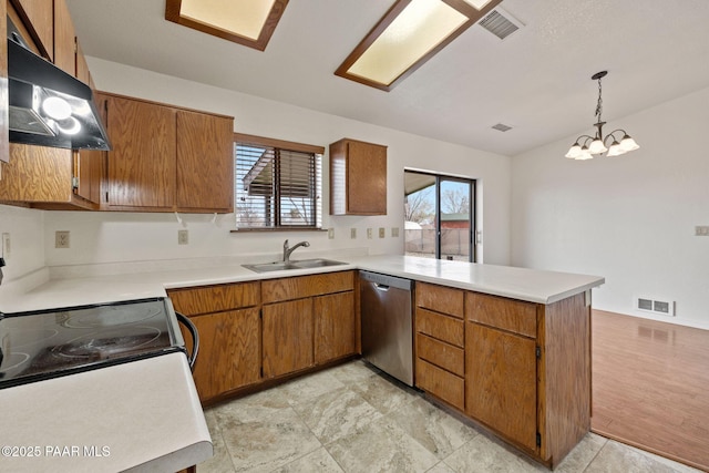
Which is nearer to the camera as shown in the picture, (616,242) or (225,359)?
(225,359)

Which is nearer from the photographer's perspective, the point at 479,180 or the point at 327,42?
the point at 327,42

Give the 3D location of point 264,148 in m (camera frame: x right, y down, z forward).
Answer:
(-0.84, -0.82, 2.87)

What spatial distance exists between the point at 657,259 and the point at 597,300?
0.89 metres

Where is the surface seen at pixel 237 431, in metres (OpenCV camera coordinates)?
(-0.71, 1.18, 1.86)

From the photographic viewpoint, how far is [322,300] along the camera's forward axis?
251cm

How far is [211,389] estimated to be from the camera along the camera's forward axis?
2035mm

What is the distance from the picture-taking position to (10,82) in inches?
33.6

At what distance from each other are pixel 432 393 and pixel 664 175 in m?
4.24

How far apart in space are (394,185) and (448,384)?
7.83ft

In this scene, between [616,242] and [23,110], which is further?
[616,242]

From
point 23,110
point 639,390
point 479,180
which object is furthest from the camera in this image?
point 479,180

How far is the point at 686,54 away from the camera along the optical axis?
286 centimetres

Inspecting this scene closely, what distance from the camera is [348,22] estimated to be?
2.06m

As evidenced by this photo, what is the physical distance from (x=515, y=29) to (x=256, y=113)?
2.20 meters

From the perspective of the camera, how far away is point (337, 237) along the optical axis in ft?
10.8

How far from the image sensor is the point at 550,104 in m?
3.53

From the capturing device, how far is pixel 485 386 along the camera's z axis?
174 centimetres

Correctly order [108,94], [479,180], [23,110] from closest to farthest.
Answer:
[23,110]
[108,94]
[479,180]

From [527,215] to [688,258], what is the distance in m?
1.94

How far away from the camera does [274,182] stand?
2.90 metres

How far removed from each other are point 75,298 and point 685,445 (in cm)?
331

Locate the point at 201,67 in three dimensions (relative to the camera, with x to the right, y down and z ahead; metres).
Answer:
(-1.17, -1.29, 2.34)
